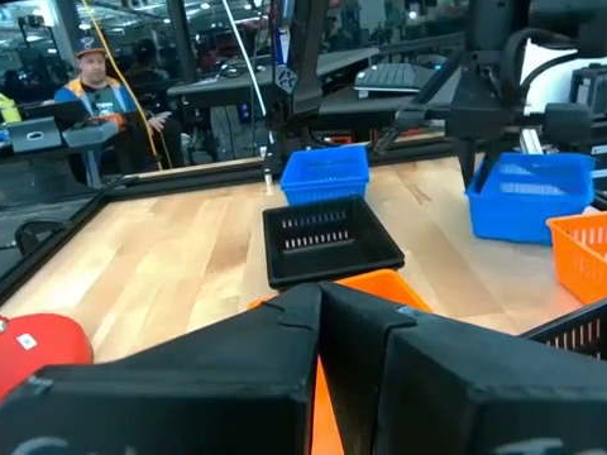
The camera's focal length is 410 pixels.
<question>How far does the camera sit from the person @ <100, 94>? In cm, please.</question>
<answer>228 cm</answer>
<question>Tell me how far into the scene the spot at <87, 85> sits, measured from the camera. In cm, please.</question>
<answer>226 cm</answer>
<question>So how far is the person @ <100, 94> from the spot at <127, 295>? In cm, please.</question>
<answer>221 cm</answer>
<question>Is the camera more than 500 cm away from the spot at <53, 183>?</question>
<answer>nope</answer>
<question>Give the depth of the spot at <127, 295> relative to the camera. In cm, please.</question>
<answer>48 cm</answer>
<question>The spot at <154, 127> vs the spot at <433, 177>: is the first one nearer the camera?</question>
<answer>nope</answer>
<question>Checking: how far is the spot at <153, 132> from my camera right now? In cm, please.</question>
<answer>261 cm</answer>
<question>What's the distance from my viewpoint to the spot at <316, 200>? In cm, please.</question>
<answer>57 cm</answer>
